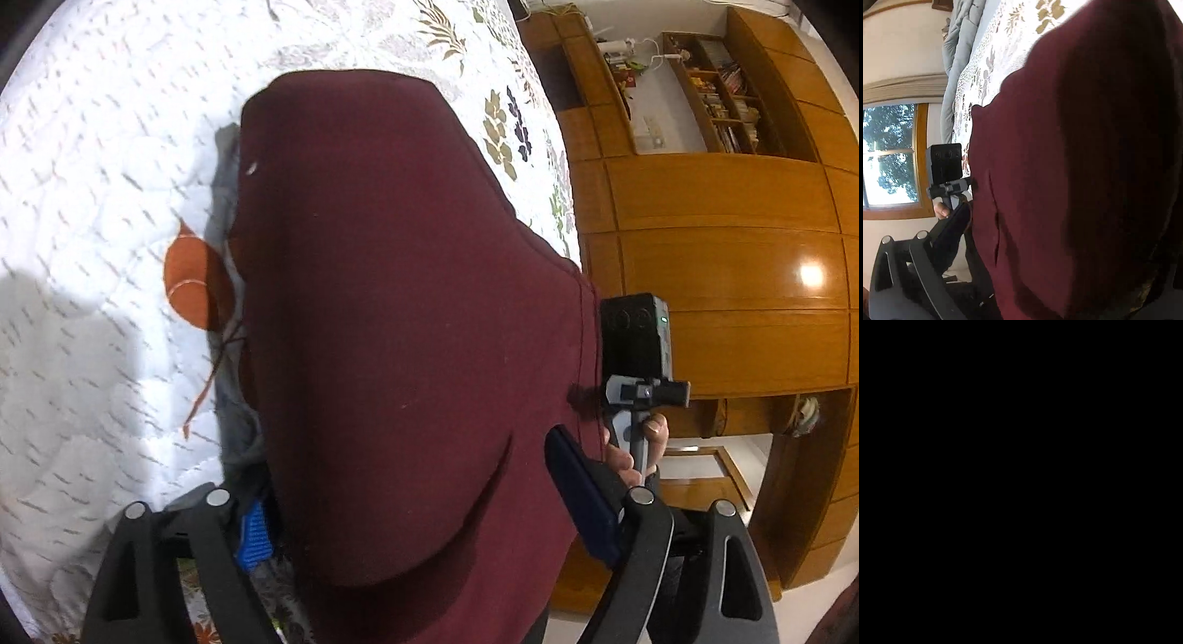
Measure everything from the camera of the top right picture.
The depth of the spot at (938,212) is 0.3 m.
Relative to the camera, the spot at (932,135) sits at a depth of 1.6 m.
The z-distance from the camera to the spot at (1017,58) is 0.2 m.
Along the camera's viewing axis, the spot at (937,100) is 1.5 m out.
